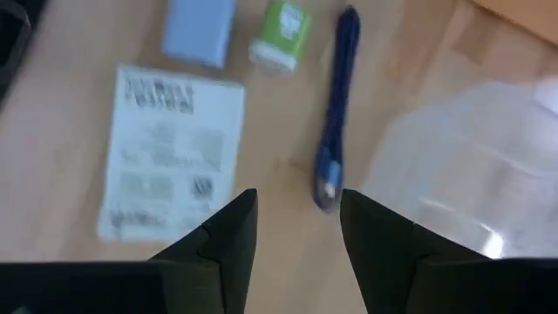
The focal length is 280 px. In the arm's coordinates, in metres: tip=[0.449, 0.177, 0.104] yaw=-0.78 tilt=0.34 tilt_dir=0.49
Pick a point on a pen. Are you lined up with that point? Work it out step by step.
Pen: at (336, 104)
Going straight down, the gripper lands at: (277, 177)
Offset right in the image ≈ 0.045 m
Offset up in the image ≈ 0.056 m
Image right, in the arm's axes = (cos(yaw), sin(yaw)) = (cos(-0.78), sin(-0.78)) = (0.711, -0.703)
Image up, in the arm's axes = (-sin(yaw), cos(yaw)) = (0.703, 0.711)
Move = offset right × image right + offset up × image up = 0.045 × (0.711, -0.703) + 0.056 × (0.703, 0.711) = (0.071, 0.008) m
New position = tip + move = (0.449, 0.177) + (0.071, 0.008) = (0.520, 0.185) m
Distance to move = √(0.071² + 0.008²) = 0.071 m
Lined up (within 0.02 m)? 0.071 ≥ 0.02, so no
